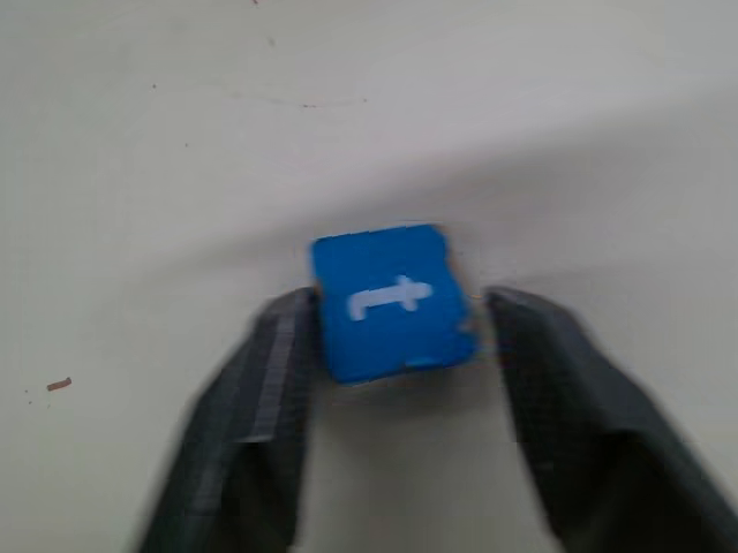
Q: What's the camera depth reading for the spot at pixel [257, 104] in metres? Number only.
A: 0.120
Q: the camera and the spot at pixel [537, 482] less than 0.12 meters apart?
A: yes
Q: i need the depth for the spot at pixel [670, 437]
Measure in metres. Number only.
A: 0.062
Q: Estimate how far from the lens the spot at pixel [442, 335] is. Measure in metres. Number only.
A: 0.095
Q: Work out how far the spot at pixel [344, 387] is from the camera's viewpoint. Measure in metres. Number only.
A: 0.100
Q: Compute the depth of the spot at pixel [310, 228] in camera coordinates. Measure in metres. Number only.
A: 0.110
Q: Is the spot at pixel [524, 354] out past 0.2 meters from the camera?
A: no
